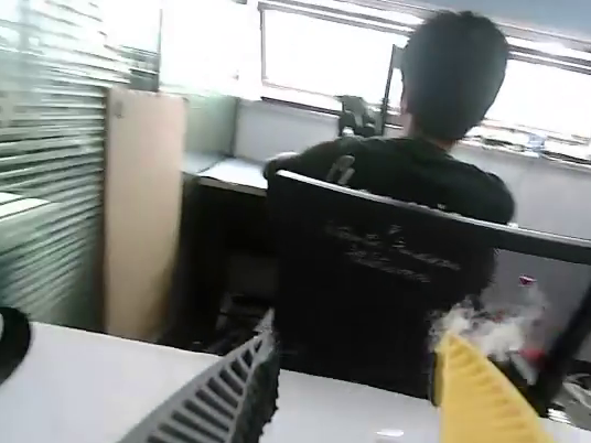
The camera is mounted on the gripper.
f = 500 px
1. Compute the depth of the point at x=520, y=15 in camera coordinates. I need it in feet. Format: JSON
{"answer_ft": 5.9}
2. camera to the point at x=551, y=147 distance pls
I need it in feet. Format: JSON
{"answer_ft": 6.6}
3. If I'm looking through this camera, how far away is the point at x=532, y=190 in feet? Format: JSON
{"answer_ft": 6.7}
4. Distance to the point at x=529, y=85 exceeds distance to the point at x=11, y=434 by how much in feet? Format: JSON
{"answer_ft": 5.2}
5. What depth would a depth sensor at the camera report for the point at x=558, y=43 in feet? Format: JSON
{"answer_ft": 6.1}
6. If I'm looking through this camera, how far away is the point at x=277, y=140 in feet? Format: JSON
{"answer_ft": 7.0}
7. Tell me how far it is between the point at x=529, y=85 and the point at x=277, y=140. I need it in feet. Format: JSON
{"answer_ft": 3.4}
